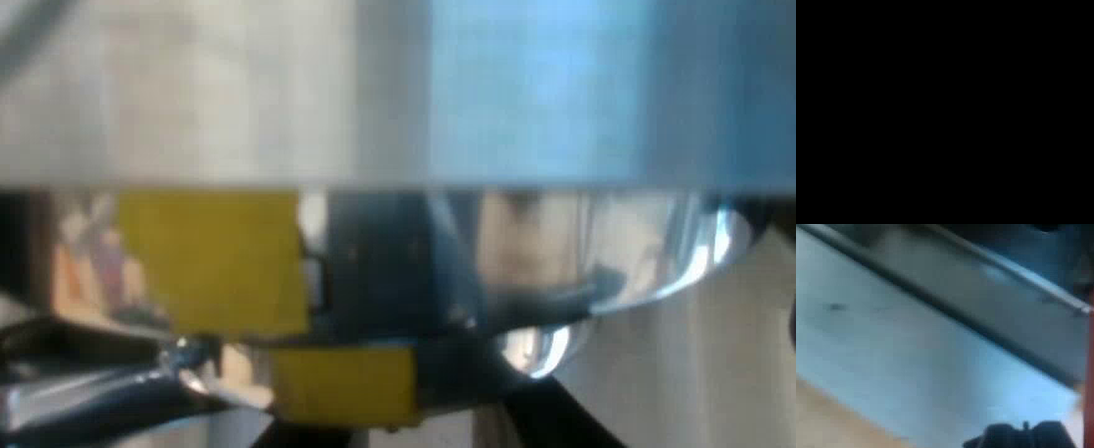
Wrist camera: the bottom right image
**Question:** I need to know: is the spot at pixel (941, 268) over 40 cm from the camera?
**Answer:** no

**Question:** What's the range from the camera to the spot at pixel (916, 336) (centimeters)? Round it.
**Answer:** roughly 24 cm

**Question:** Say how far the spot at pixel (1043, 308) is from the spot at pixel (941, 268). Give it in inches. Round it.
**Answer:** roughly 2 in

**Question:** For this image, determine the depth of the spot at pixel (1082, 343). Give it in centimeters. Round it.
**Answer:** roughly 23 cm

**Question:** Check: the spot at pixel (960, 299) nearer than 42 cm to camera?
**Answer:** yes

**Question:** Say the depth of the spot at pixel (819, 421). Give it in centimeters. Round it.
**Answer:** roughly 29 cm

